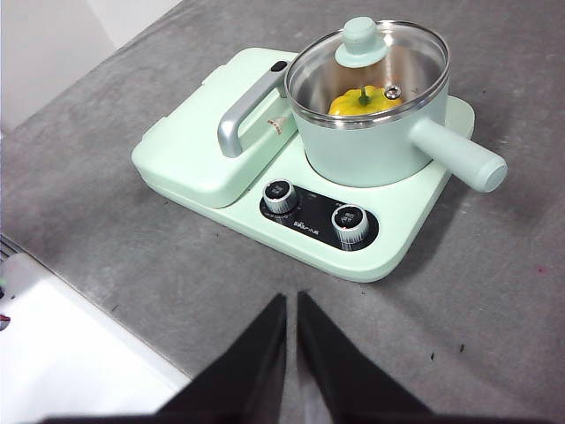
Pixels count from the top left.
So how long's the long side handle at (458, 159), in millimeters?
86 mm
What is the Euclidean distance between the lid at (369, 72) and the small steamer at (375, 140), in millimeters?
72 mm
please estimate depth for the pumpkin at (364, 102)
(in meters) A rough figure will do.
0.40 m
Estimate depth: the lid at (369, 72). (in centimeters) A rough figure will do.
38 cm
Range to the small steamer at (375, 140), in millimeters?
359 mm
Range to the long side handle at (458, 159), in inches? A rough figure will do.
13 in
